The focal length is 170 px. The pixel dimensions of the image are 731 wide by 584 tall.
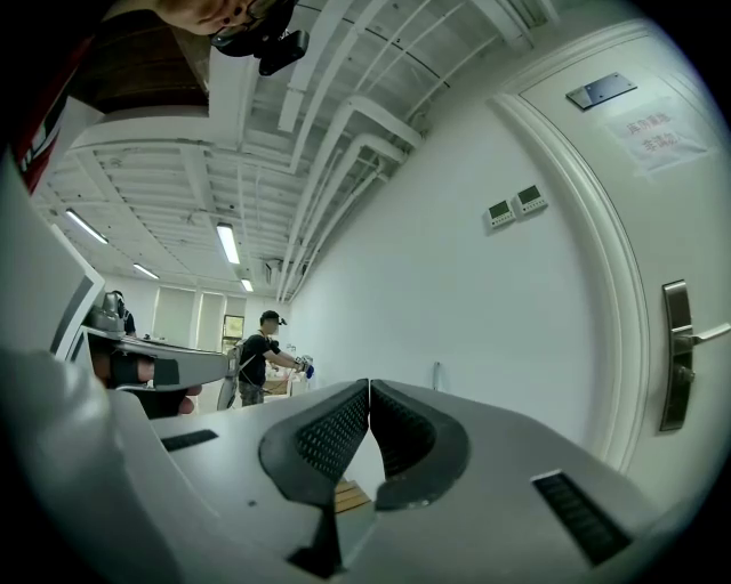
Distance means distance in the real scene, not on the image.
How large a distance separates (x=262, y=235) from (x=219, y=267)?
2.239 m

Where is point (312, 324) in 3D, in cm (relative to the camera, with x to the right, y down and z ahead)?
(-90.0, 50.5, 265.9)

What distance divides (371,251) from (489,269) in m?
0.903

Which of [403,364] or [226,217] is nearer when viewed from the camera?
[403,364]

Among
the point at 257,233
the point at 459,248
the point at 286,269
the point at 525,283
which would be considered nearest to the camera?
the point at 525,283

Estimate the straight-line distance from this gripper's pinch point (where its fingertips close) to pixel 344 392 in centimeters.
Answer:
2.3

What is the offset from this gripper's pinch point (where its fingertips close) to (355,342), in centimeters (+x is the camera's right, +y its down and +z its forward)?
(-9.4, 34.1, 122.1)

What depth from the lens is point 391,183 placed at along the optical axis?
119.7cm

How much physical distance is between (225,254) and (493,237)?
3.901m

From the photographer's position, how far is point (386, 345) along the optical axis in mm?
993

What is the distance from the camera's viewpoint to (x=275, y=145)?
1028 mm

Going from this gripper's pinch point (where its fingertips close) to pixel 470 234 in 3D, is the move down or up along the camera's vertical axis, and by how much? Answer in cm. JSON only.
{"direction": "up", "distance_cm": 29.1}

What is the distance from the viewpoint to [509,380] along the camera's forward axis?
418 millimetres

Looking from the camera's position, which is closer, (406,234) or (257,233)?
(406,234)

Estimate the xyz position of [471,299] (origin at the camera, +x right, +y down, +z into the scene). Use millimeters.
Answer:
(386, 24, 594)

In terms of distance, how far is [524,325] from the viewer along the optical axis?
416 mm

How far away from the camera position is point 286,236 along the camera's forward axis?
2.716 meters

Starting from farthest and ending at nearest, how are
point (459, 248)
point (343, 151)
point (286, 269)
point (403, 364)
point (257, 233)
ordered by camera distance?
point (286, 269), point (257, 233), point (343, 151), point (403, 364), point (459, 248)

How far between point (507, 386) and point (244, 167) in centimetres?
256.2

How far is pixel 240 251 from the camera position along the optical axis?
120.06 inches

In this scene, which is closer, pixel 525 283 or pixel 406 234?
pixel 525 283

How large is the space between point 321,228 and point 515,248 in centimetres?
232.2

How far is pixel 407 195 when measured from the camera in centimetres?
101.2

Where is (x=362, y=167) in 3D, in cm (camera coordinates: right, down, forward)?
(-5.4, -113.1, 134.3)

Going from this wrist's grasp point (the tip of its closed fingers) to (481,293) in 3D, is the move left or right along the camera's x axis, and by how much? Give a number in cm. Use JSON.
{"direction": "right", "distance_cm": 41.5}

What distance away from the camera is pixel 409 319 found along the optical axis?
34.17 inches

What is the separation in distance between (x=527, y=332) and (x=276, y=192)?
2.490 m
